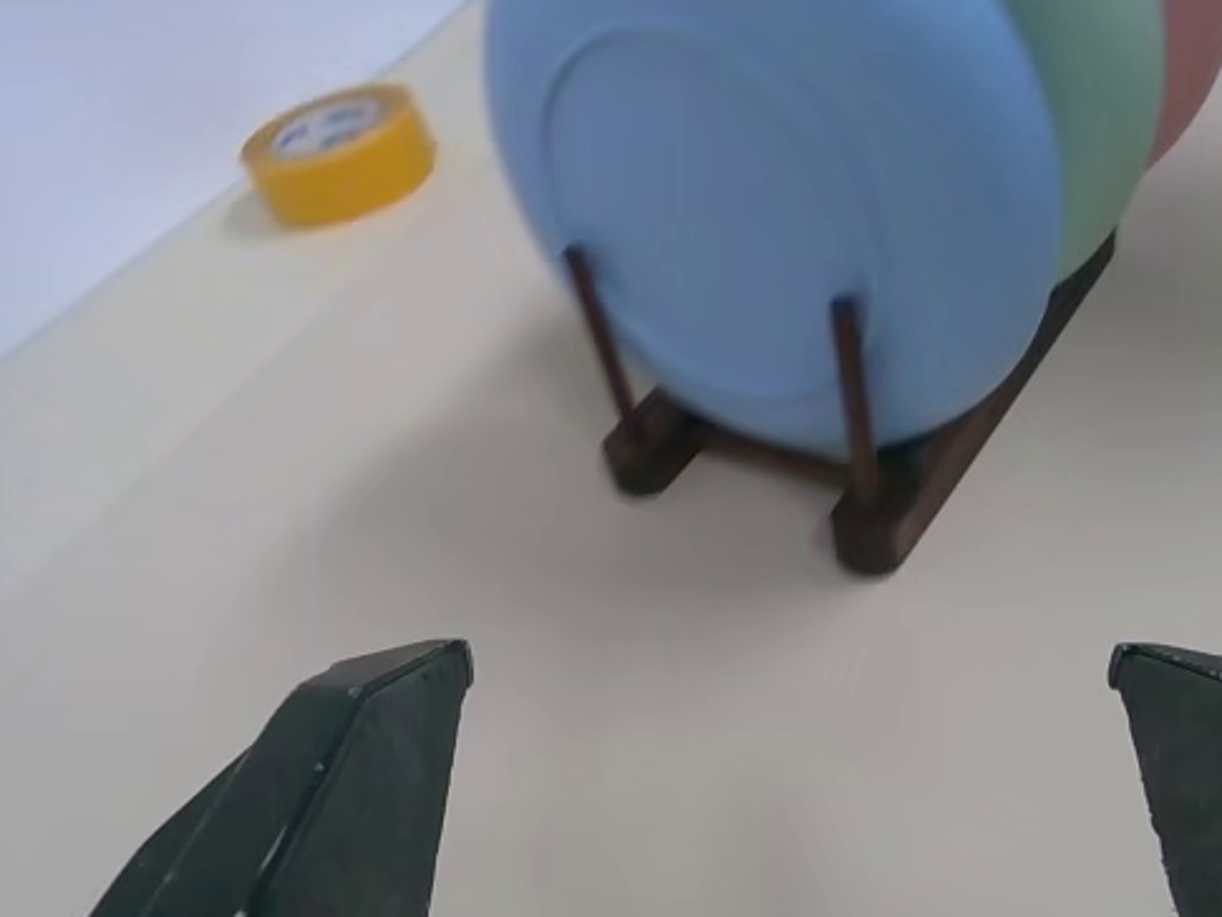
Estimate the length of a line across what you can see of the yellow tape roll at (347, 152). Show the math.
Actual size ≈ 9.9 cm
Edges: (260, 190), (422, 121)
Size in pixels = √((422 - 260)² + (190 - 121)²) = 176 px
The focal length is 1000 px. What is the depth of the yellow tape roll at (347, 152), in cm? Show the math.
Depth = focal length · actual size / size in pixels = 1000 · 9.9 / 176 = 56.2 cm
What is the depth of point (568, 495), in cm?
36.0
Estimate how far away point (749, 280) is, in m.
0.267
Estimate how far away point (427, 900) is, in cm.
8.9
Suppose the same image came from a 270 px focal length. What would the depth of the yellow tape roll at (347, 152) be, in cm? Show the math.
Depth = focal length · actual size / size in pixels = 270 · 9.9 / 176 = 15.2 cm
